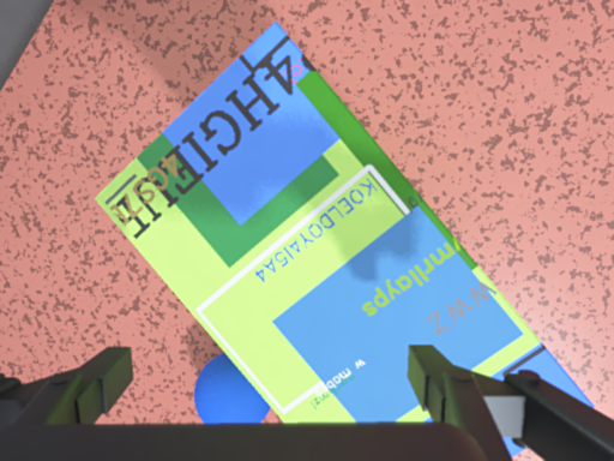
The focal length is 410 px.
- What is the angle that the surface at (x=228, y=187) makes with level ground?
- 0 deg.
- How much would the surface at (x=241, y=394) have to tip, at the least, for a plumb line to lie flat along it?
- 53 deg.
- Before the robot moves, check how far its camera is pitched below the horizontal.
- 79 deg.
